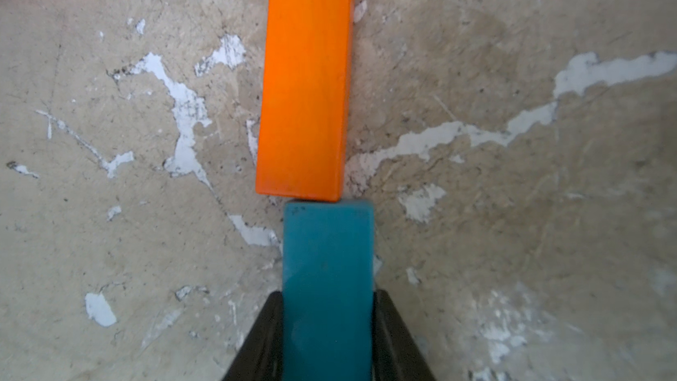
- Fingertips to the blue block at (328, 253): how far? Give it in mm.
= 21
